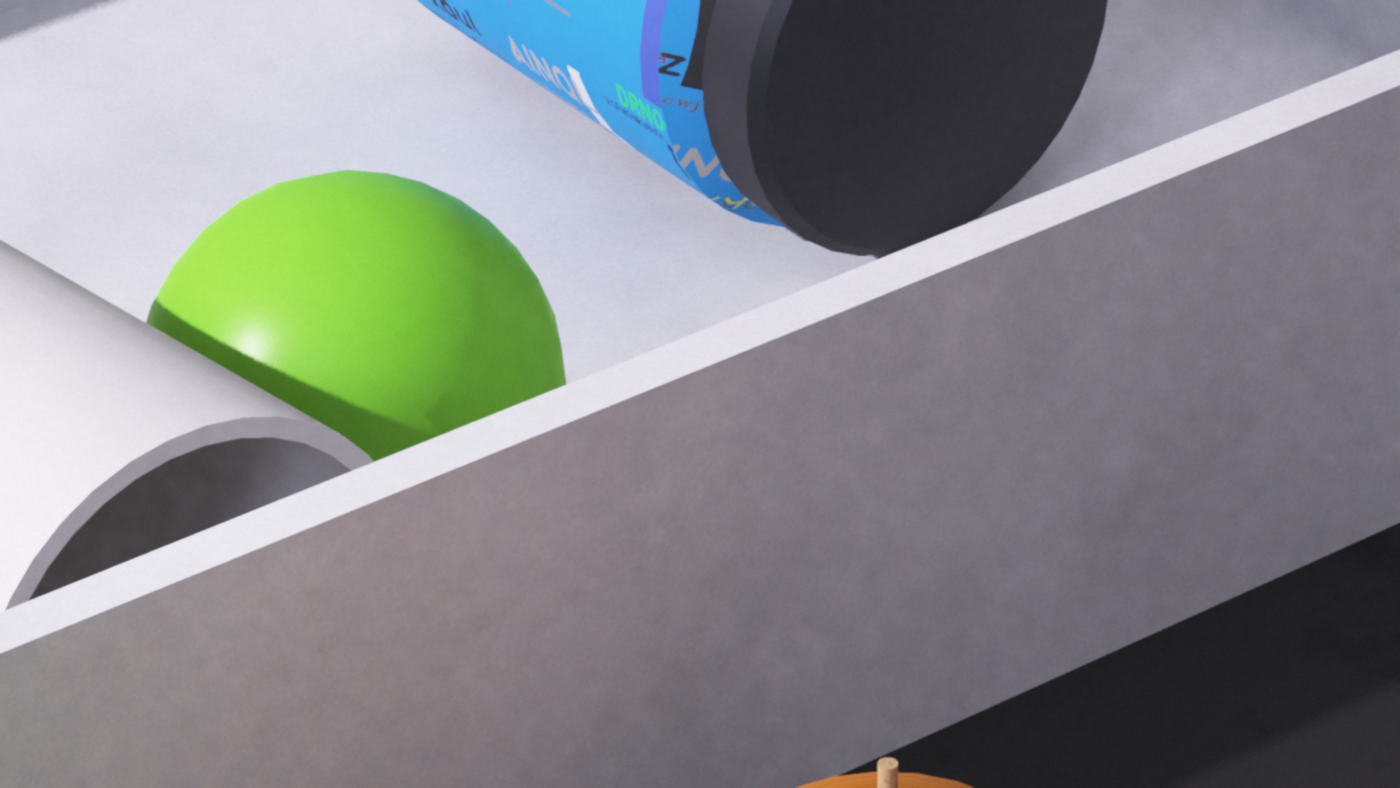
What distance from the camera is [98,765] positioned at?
81.5 cm

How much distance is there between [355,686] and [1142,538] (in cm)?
13.6

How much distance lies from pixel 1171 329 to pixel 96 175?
0.690 ft

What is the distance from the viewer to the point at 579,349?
99.1 centimetres

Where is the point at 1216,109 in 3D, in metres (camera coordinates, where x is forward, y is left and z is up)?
(1.051, -0.083, 0.046)

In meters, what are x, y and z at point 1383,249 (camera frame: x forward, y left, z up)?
(0.925, -0.097, 0.020)

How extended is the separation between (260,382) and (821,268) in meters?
0.139

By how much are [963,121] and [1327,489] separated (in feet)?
0.315

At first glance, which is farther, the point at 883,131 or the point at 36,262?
the point at 883,131

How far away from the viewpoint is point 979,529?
0.898 m

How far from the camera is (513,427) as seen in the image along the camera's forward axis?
2.752ft

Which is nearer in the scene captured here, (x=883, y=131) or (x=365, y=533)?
(x=365, y=533)

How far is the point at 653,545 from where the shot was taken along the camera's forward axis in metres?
0.859

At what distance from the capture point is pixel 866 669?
896 mm

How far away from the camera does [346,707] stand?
83.7cm

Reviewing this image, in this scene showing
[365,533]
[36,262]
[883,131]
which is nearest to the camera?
[365,533]

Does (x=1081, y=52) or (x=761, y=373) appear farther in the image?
(x=1081, y=52)

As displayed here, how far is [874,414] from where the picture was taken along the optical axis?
87.4 cm

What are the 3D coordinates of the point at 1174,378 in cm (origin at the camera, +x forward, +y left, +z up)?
(90.9, -6.6, 0.2)

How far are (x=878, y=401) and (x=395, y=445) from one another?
7.1cm

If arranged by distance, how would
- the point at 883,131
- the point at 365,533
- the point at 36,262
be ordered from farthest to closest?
the point at 883,131 > the point at 36,262 > the point at 365,533

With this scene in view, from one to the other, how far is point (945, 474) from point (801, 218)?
0.353 feet

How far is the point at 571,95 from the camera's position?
1018 millimetres
